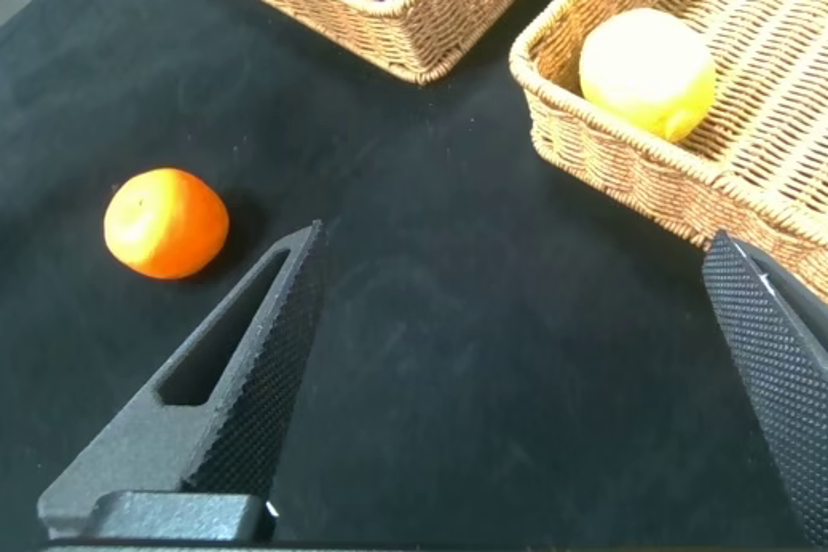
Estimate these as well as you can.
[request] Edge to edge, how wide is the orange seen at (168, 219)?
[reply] 74 millimetres
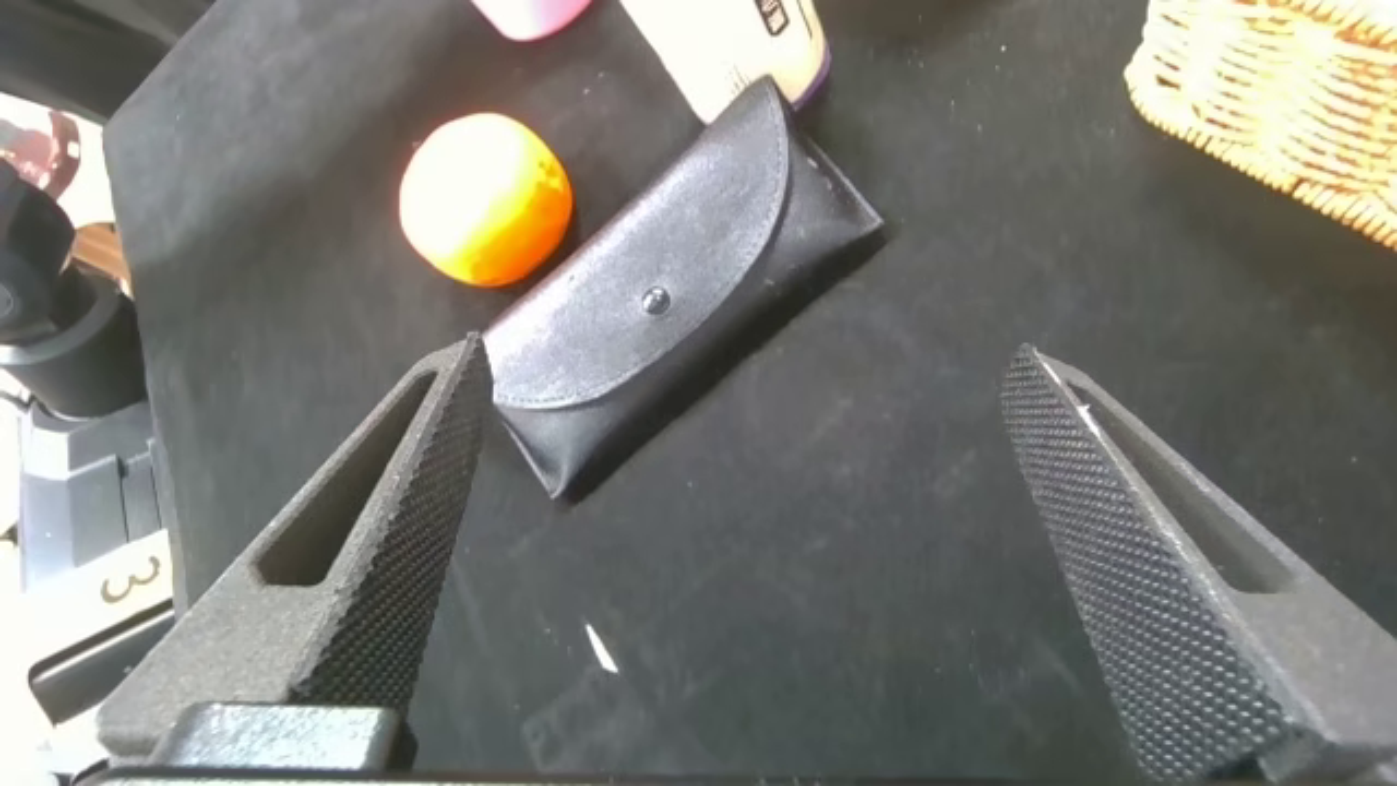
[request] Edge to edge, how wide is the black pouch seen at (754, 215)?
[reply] 65 millimetres
